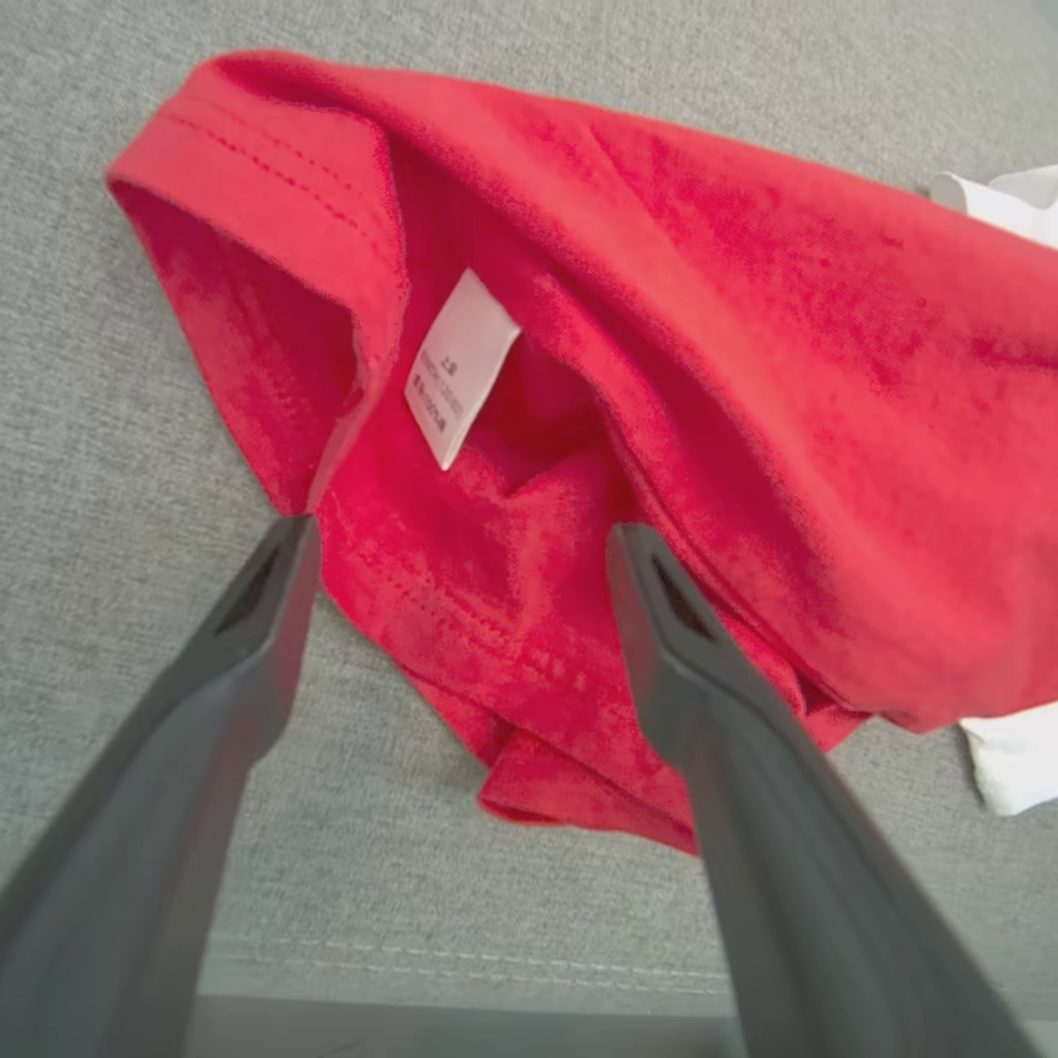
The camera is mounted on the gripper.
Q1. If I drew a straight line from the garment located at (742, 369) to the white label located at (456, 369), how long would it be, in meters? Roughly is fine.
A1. 0.05 meters.

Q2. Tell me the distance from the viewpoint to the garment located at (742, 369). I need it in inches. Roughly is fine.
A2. 5 inches.

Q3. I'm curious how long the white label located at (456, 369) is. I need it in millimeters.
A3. 28 millimeters.

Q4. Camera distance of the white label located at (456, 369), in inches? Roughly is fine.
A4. 5 inches.

